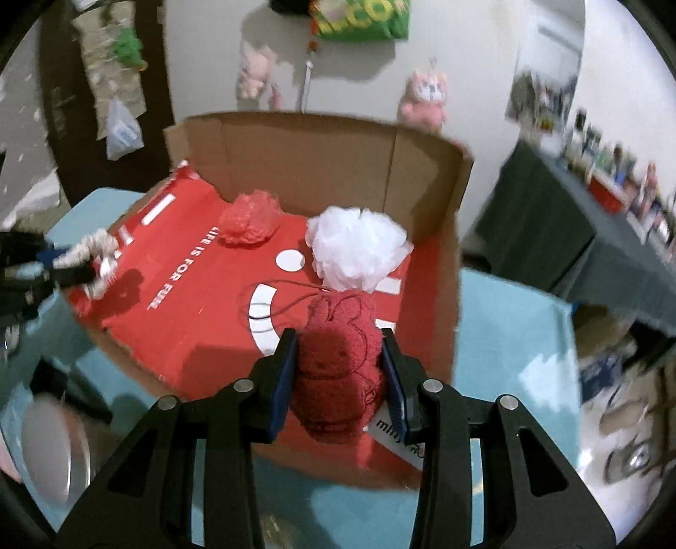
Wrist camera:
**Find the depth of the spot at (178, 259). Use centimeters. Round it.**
27

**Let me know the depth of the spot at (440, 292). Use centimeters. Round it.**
20

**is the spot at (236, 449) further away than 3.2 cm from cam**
yes

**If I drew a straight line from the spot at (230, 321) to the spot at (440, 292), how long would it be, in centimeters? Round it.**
19

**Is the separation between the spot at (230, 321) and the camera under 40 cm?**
yes

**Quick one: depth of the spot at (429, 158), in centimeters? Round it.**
23

